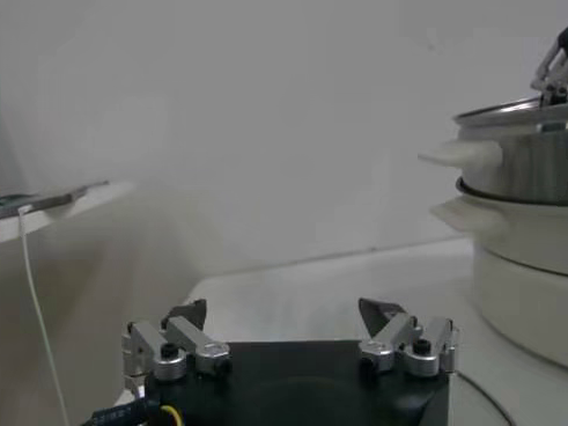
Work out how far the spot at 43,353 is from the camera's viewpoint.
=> 803 millimeters
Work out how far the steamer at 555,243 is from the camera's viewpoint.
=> 295 millimeters
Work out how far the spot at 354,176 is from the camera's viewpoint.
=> 683 millimeters
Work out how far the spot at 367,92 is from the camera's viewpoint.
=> 652 millimeters
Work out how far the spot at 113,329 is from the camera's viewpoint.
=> 776 millimeters
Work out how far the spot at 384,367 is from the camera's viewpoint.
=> 155 millimeters
